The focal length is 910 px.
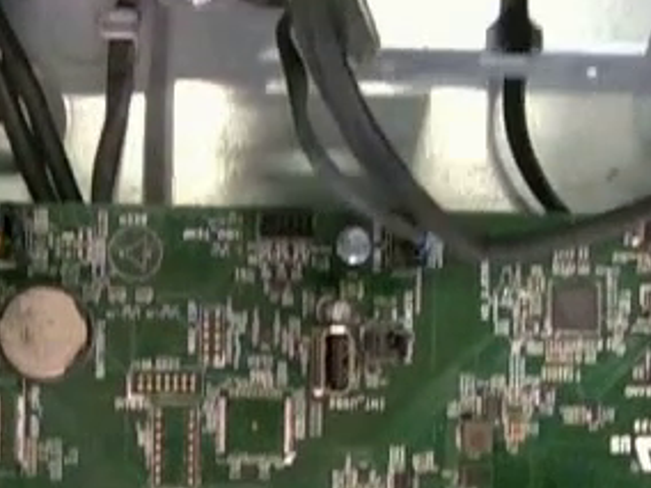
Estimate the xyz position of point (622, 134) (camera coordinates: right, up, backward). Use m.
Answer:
(0.072, 0.026, -0.243)

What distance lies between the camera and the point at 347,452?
209 millimetres

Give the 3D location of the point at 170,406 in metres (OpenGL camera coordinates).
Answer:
(-0.035, -0.037, -0.204)

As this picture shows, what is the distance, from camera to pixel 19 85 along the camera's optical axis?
21.7cm

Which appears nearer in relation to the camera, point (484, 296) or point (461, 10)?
point (461, 10)

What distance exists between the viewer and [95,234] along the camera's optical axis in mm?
206

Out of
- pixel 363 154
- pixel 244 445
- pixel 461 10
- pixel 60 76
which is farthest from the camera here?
pixel 60 76

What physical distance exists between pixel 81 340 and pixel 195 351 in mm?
26

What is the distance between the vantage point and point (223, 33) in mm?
231

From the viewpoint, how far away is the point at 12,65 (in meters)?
0.22

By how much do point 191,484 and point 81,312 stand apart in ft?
0.15

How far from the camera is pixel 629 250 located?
0.740 feet

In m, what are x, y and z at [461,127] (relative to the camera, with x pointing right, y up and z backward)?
(0.033, 0.028, -0.237)

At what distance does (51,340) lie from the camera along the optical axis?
0.20m

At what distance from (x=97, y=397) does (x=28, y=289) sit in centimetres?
2.9

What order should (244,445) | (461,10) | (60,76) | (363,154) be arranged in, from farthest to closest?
(60,76) > (244,445) > (363,154) > (461,10)

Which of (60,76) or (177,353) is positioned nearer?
(177,353)

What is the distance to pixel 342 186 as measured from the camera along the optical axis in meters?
0.16

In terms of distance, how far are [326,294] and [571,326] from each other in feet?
0.19

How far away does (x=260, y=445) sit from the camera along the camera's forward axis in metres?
0.21

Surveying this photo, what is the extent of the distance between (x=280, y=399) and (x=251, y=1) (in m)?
0.10

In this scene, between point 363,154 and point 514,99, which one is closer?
point 363,154

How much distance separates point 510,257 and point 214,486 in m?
0.08
